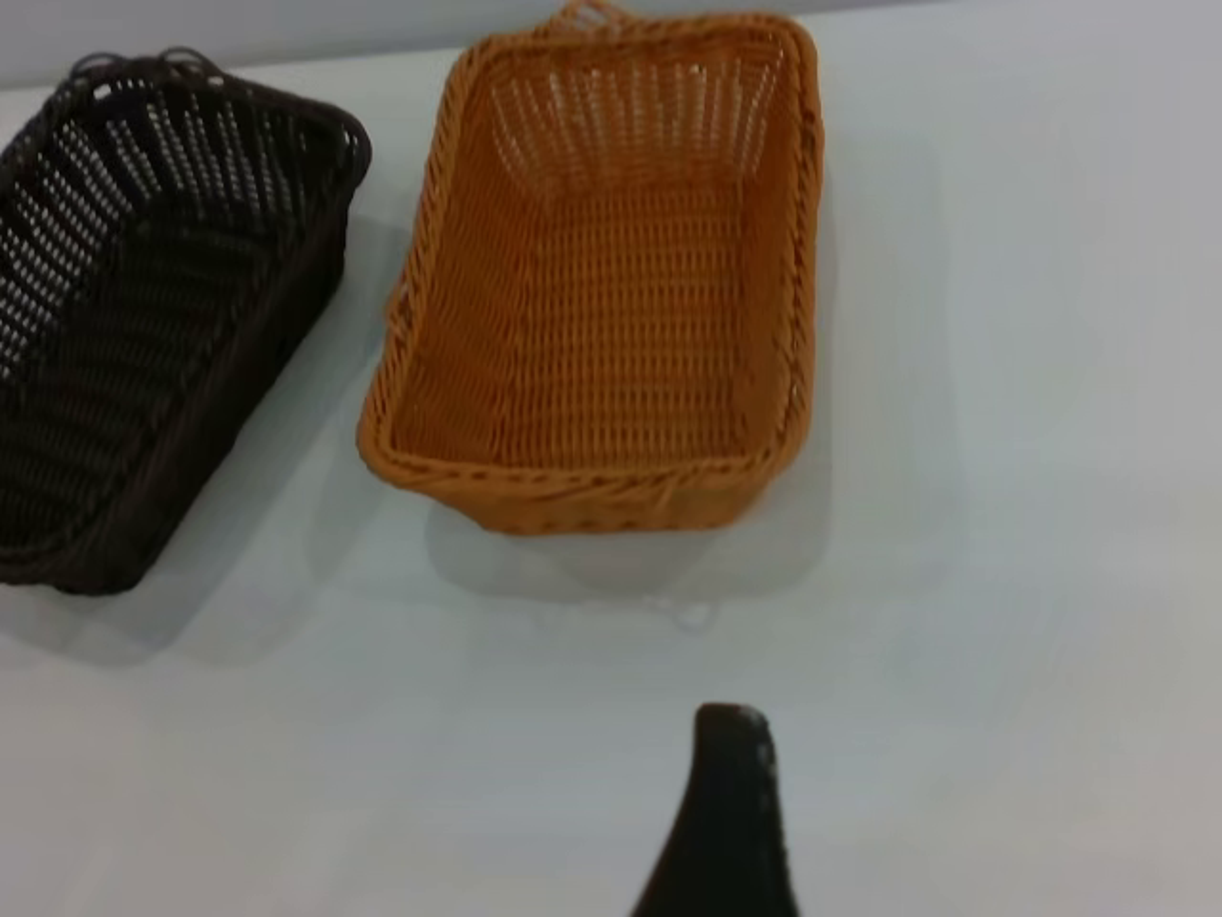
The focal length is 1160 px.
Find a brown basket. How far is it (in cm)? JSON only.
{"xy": [611, 289], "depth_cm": 63.4}
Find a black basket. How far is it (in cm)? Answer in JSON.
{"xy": [161, 318], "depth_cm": 67.6}
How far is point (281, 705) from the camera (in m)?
0.537
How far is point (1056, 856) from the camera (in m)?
0.444
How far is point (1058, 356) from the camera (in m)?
0.566
